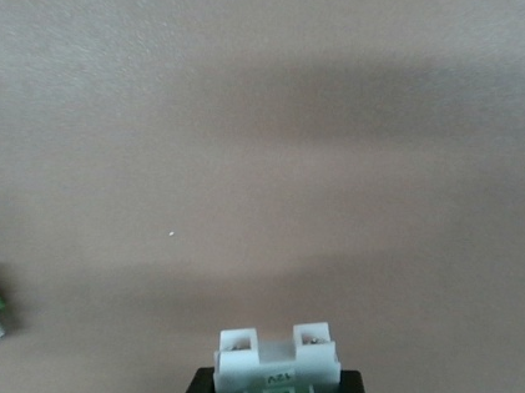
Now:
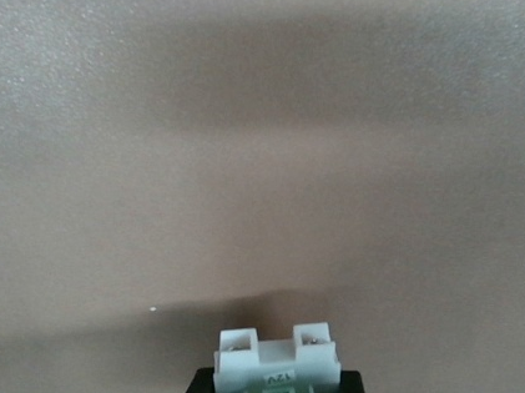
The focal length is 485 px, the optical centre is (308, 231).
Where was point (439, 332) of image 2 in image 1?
[401, 272]
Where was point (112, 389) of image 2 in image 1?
[136, 298]
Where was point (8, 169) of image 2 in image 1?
[72, 112]
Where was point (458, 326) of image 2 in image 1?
[416, 267]
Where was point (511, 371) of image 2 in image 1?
[461, 311]
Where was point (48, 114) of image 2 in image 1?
[106, 72]
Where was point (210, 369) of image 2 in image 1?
on the gripper
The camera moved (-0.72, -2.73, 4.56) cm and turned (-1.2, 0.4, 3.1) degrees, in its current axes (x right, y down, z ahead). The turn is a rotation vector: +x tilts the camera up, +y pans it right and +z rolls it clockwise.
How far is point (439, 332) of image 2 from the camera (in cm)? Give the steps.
In image 1: (401, 272)
Lens distortion: small
Corrected for the turn = (401, 272) rotated by (1.2, -0.4, -3.1) degrees = (399, 257)
Shift in y = 257 - 332 = -75 px
Pixels from centre = 257 - 231 = 26 px
Depth = (focal length * move down - pixels from centre * move ahead) / shift = (485 * (-2.73) - 26 * 4.56) / (-75) = (-1324.05 - 118.56) / (-75) = -1442.61 / (-75) = 19.2 cm
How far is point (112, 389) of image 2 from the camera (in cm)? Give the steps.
In image 1: (136, 298)
Lens distortion: small
Corrected for the turn = (136, 298) rotated by (1.2, -0.4, -3.1) degrees = (136, 297)
Shift in y = 297 - 389 = -92 px
Pixels from centre = 297 - 231 = 66 px
Depth = (focal length * move down - pixels from centre * move ahead) / shift = (485 * (-2.73) - 66 * 4.56) / (-92) = (-1324.05 - 300.96) / (-92) = -1625.01 / (-92) = 17.7 cm
